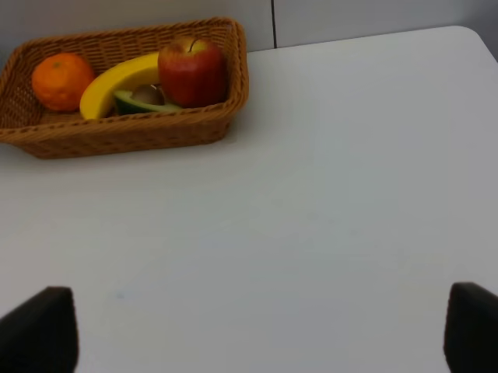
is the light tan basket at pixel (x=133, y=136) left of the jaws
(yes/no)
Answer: Yes
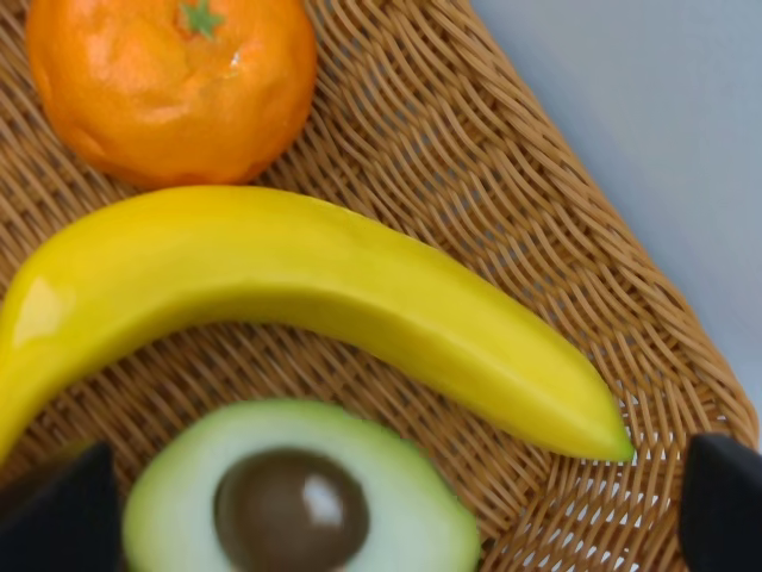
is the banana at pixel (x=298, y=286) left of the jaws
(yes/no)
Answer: Yes
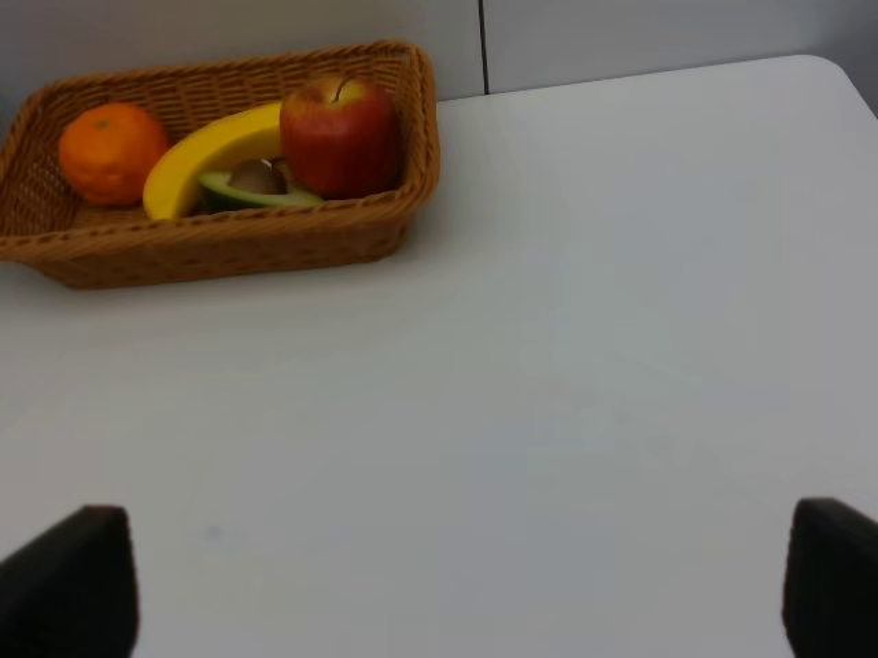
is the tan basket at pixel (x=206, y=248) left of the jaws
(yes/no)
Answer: Yes
